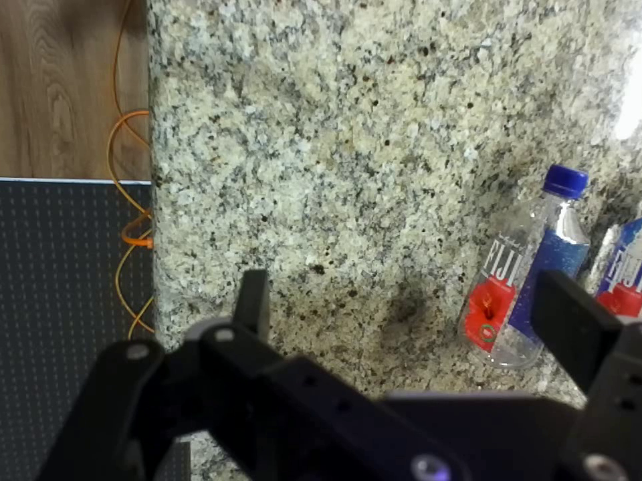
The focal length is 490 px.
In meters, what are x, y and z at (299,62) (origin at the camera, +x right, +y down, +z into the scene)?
(-0.015, -0.129, 0.354)

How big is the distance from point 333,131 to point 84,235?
1.09 meters

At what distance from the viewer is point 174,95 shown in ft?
1.13

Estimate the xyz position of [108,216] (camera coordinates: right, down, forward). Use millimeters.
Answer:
(-556, -62, 1272)

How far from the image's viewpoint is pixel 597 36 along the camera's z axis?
40.5cm

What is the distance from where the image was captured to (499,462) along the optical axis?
3.16 inches

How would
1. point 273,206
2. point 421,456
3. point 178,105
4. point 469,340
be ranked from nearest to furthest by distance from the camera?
point 421,456, point 178,105, point 273,206, point 469,340

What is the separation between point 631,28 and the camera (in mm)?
410

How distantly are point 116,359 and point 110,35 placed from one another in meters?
1.24

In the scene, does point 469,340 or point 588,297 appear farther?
point 469,340

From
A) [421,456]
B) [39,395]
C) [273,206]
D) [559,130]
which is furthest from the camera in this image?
[39,395]

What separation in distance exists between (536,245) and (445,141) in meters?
0.12

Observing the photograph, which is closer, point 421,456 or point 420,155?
point 421,456

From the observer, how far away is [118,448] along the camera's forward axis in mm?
80

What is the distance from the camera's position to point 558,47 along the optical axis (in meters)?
0.40

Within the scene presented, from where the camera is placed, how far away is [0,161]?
3.854 ft

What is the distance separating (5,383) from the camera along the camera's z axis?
1.37 metres

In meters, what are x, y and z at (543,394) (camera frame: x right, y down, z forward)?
(0.249, 0.173, 0.555)

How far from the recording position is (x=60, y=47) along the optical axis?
1119 millimetres

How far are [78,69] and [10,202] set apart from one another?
0.37 metres

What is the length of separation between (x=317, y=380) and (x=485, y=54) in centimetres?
36.6

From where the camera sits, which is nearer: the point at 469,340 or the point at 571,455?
the point at 571,455

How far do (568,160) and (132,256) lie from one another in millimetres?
1162
